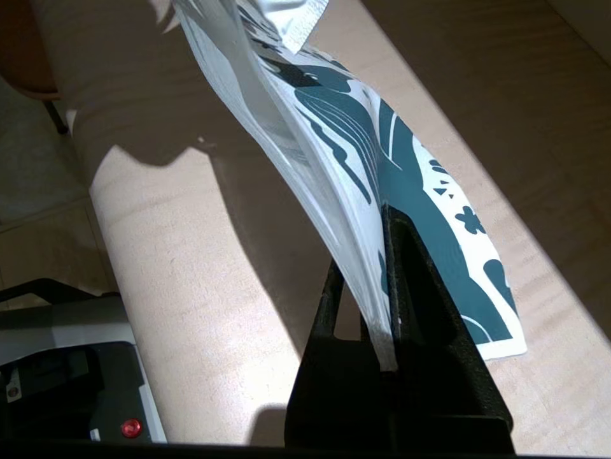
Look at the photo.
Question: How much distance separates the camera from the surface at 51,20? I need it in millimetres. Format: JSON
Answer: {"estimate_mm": 279}

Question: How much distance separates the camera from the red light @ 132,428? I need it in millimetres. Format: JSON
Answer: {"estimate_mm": 623}

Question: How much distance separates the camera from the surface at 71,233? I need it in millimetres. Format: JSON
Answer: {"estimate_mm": 1029}

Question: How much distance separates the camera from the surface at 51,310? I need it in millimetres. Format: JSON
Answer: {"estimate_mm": 704}

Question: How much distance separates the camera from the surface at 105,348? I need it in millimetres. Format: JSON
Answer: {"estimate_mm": 685}

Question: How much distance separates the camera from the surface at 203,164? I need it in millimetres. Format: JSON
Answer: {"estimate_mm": 230}

